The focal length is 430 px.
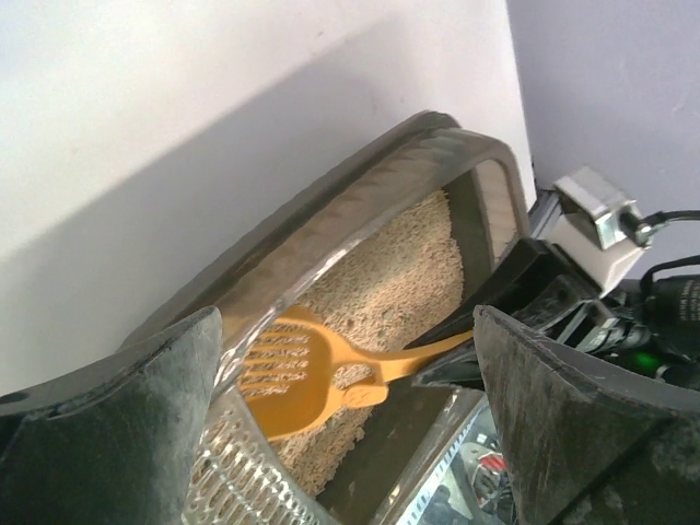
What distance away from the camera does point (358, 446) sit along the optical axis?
393 millimetres

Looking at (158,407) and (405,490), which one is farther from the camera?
(405,490)

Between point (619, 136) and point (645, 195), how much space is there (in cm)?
10.5

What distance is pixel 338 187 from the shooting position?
0.825 ft

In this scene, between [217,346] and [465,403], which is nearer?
[217,346]

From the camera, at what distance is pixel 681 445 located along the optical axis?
0.182 ft

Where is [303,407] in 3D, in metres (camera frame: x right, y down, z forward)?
(-0.031, 0.090, 0.266)

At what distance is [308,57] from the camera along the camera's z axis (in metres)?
0.309

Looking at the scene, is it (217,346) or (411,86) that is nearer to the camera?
(217,346)

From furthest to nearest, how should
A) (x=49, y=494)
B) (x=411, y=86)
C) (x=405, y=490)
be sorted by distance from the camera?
(x=411, y=86)
(x=405, y=490)
(x=49, y=494)

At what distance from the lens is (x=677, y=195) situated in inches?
24.41

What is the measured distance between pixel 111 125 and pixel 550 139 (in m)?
0.649

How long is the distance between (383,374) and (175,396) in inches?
7.21

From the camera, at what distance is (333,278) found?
336mm

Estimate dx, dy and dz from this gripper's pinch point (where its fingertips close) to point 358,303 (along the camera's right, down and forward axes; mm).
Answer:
(6, 15, 208)

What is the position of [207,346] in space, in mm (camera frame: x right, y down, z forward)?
(-46, 26, 134)

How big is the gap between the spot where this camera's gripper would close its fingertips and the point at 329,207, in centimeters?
9.9

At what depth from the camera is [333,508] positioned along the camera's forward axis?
0.340 m

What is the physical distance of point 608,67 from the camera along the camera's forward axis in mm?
567

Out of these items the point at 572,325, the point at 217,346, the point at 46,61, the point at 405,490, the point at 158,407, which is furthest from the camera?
the point at 405,490

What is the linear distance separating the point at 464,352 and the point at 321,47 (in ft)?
0.798

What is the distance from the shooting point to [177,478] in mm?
111

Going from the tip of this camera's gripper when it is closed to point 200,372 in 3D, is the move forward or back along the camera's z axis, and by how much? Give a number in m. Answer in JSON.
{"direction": "back", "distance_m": 0.022}

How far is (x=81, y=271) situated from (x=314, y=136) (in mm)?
183

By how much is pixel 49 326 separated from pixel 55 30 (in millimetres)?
143

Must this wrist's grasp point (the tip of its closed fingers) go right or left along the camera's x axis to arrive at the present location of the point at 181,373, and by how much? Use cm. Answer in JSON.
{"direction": "left", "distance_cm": 4.4}

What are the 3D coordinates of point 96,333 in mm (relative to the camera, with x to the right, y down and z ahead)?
(-139, 38, 229)
